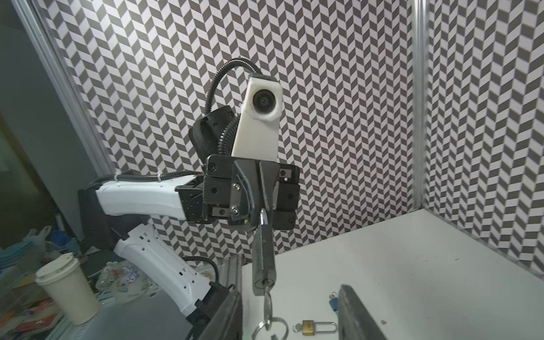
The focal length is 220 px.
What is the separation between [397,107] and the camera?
72.9 centimetres

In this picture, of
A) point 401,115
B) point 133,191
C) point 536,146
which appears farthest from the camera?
point 401,115

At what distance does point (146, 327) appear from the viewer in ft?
1.96

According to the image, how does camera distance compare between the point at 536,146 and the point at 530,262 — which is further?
the point at 530,262

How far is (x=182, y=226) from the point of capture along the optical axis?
0.74 metres

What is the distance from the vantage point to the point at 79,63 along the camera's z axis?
0.58 meters

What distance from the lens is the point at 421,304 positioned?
47.0 cm

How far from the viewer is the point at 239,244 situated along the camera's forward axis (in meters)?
0.79

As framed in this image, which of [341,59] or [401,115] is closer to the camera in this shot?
[341,59]

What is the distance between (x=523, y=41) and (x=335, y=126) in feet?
1.43

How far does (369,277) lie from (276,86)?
57.3 cm

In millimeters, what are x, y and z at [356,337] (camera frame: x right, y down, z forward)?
(27, 50, 65)

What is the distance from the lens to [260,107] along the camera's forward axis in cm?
20.9

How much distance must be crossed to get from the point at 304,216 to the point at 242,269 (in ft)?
0.91

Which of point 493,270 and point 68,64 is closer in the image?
point 493,270

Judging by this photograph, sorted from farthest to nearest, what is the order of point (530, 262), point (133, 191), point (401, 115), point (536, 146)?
1. point (401, 115)
2. point (530, 262)
3. point (536, 146)
4. point (133, 191)

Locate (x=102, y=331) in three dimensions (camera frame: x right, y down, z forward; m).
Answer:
(-0.480, 0.429, 0.620)

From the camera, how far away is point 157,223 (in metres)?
0.73

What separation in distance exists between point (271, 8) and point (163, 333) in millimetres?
861

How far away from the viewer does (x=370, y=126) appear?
73.2 cm

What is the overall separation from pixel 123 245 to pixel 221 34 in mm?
531

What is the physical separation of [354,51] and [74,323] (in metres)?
1.14

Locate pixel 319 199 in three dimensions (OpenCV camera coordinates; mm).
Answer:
(177, 102, 779)
